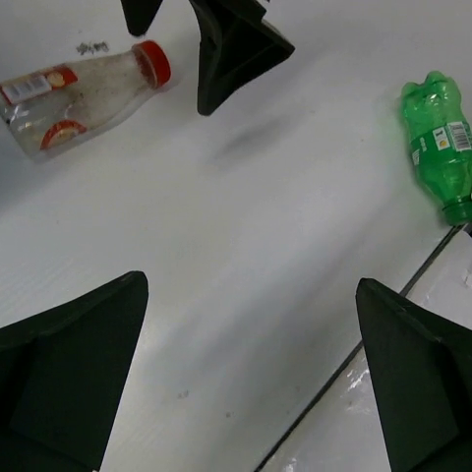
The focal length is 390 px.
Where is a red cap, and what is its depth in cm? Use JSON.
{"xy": [152, 51], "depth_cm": 35.2}
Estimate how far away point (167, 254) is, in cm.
33.8
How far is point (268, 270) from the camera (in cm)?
35.4
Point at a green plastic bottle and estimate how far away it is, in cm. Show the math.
Position in the image: (441, 138)
Edges: (425, 79), (461, 223)
Size in pixels = √((461 − 425)² + (223 − 79)²) = 148 px
Physical size ≈ 15.7 cm
Distance = focal length × physical size ÷ size in pixels = 390 × 15.7 ÷ 148 = 41.4 cm
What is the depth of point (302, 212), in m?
0.379
